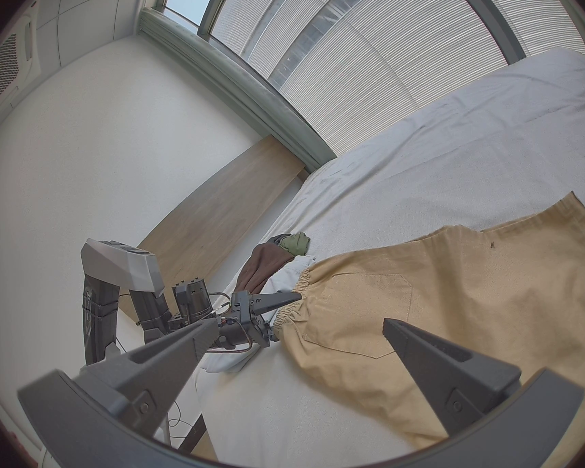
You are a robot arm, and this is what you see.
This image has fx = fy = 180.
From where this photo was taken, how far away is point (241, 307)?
262 millimeters
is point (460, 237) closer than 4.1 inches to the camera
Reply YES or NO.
NO
